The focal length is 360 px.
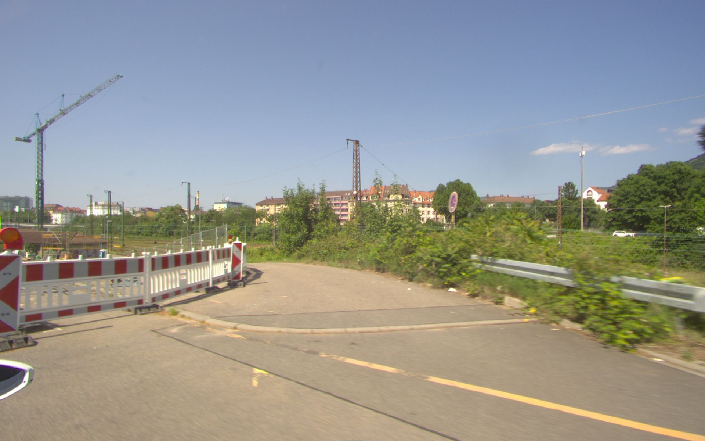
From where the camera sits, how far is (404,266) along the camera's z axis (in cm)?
1077

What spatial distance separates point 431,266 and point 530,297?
3.30 meters

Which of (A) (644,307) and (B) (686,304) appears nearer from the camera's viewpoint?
(B) (686,304)

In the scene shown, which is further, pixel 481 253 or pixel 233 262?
pixel 233 262

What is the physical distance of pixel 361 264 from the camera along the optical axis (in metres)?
14.2

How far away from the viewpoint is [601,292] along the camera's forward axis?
5355 mm

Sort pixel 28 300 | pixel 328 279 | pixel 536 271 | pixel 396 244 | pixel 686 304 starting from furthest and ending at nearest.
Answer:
pixel 396 244 > pixel 328 279 > pixel 28 300 > pixel 536 271 > pixel 686 304

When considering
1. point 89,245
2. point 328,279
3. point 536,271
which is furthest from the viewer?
point 89,245

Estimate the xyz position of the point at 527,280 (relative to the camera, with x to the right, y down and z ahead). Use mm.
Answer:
(3446, 999, 7097)

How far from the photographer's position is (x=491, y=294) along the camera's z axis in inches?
290

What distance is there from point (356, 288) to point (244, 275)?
502cm

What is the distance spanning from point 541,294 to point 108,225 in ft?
148

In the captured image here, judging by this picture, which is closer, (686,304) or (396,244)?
(686,304)

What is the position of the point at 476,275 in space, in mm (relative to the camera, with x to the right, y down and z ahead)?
(2816, 1067, 8219)

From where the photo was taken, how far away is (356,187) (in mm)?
34711

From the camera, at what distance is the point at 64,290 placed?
953cm

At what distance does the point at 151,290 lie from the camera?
9.26m

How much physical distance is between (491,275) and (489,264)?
0.59 m

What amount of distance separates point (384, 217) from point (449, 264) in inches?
351

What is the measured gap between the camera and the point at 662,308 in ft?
15.9

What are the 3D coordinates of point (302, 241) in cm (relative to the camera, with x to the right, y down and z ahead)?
(-332, 89, 2379)

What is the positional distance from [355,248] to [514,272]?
10.3 meters

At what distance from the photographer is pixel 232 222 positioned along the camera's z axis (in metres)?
35.9
